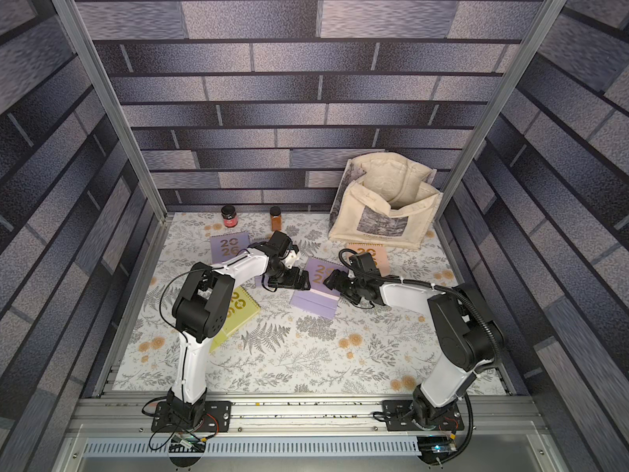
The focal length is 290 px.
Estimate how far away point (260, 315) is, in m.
0.94
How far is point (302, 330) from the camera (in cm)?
91.1
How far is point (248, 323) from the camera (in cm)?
92.3
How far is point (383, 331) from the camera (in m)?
0.91
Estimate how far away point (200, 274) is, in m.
0.56
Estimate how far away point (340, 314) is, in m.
0.94
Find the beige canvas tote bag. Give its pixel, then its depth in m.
(391, 199), 1.122 m
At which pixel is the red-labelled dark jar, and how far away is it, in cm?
(229, 216), 113.0 cm
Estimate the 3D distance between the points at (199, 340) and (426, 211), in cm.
78.6
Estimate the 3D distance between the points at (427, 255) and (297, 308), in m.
0.55
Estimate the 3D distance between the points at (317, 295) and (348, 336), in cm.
16.6
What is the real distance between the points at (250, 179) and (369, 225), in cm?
49.5
